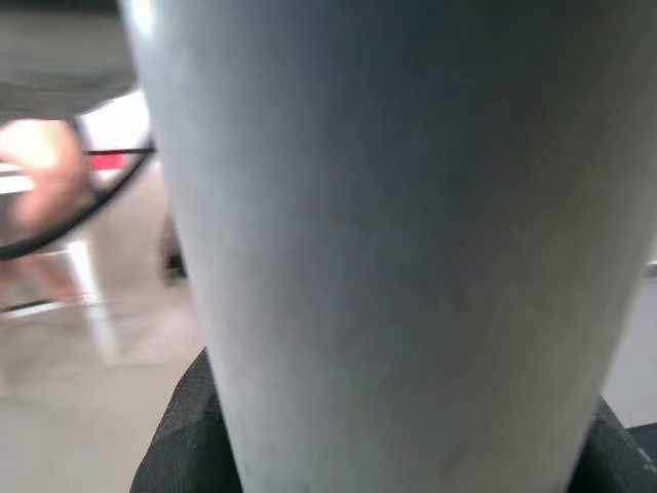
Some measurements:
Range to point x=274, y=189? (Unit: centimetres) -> Its depth is about 4.7 centimetres.
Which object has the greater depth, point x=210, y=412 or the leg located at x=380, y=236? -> Looks like point x=210, y=412.
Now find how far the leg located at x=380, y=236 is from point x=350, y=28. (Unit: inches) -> That's roughly 0.8 inches.
